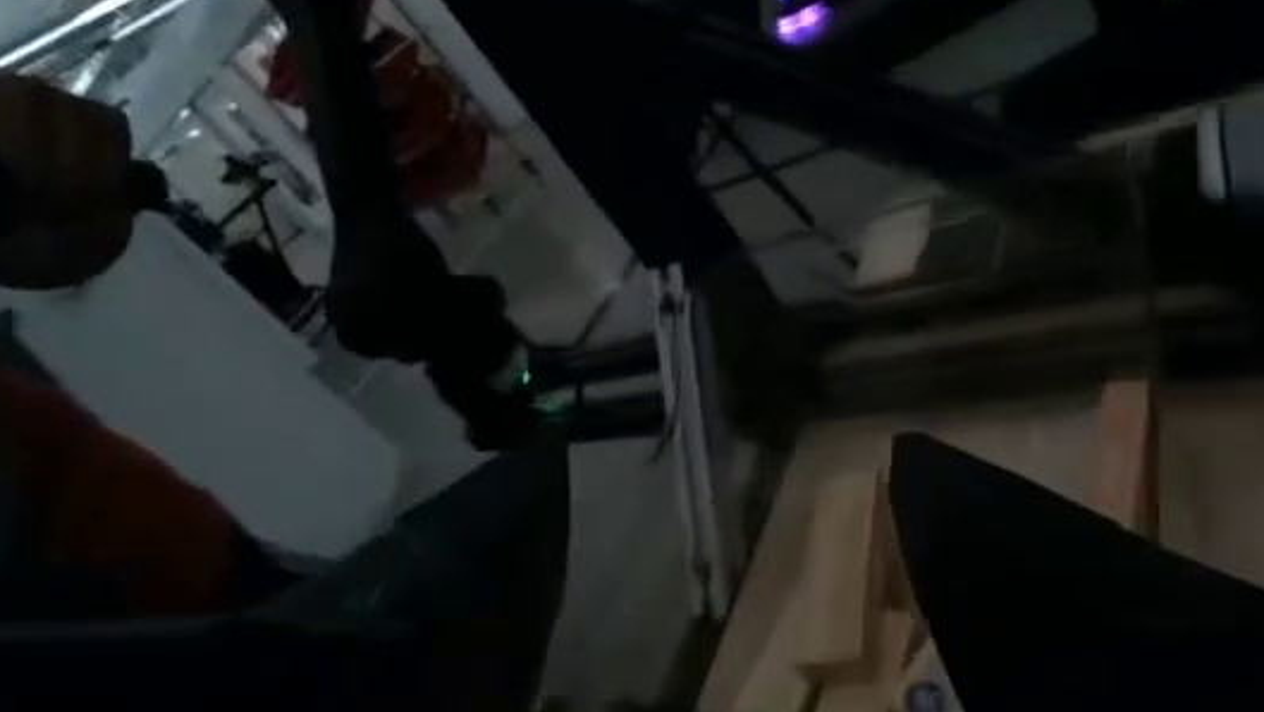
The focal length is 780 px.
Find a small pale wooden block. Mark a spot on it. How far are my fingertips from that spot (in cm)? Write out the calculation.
Where the fingertips would meet: at (738, 458), depth ≈ 10.9 cm
Small pale wooden block: at (844, 553), depth ≈ 27.5 cm
Ahead = object depth - fingertip depth = 27.5 - 10.9 = 16.6 cm
Right of the fingertips ≈ 5.4 cm
Down from the fingertips ≈ 6.2 cm
Distance = √(ahead² + right² + down²) = √(16.6² + 5.4² + 6.2²) = 18.5 cm
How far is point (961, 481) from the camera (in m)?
0.087
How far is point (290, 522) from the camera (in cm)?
225.9
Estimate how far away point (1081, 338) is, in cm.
31.1
